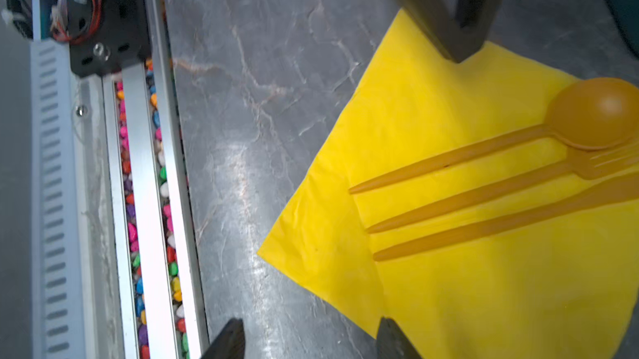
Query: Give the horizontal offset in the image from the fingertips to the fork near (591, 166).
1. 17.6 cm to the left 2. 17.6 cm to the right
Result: 2. 17.6 cm to the right
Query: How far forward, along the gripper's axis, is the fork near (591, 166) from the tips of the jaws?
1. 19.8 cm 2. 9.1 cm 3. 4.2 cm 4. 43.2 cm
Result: 2. 9.1 cm
